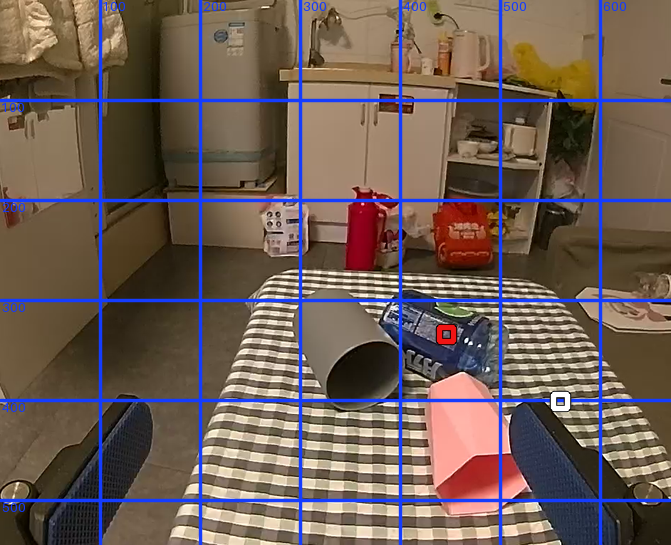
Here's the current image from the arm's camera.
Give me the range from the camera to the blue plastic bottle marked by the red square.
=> about 366mm
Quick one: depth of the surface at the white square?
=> about 363mm
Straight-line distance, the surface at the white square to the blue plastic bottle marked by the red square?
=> about 137mm
